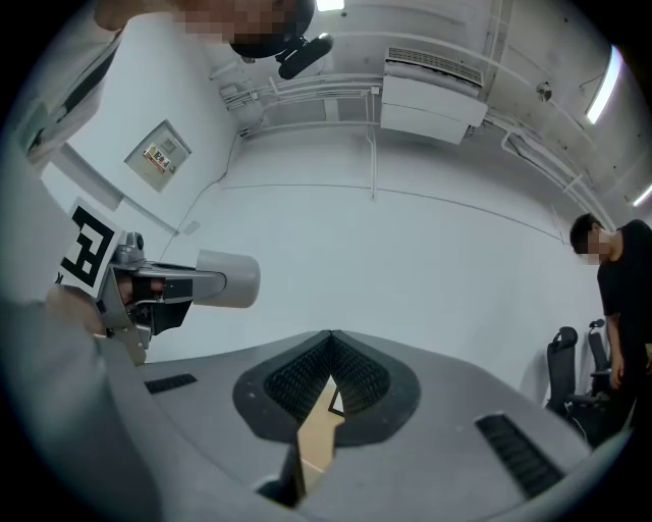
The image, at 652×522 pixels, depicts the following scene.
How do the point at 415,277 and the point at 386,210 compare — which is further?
the point at 386,210

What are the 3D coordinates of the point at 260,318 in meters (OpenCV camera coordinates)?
(-0.449, 0.397, 0.916)

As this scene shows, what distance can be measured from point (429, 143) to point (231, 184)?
2.32 m

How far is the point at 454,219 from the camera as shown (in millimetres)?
1002

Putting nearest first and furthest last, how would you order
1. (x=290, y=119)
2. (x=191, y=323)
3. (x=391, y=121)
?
(x=191, y=323) → (x=391, y=121) → (x=290, y=119)

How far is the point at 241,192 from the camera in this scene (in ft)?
4.53

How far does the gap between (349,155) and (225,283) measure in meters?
1.63

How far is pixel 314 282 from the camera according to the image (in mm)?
962

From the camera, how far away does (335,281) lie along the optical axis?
949 mm

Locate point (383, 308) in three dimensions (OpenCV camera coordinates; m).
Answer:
(0.319, 0.299, 0.856)

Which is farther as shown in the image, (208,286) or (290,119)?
(290,119)

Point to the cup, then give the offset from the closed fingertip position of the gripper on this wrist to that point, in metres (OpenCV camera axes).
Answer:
(242, 280), offset (-0.107, -0.022, 0.080)

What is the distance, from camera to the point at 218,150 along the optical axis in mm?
1396

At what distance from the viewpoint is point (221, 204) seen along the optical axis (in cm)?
136.9

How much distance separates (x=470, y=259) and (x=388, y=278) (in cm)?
65.4

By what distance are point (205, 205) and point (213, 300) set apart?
5.909 feet

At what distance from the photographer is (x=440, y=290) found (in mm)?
844

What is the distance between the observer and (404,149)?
1.34 metres
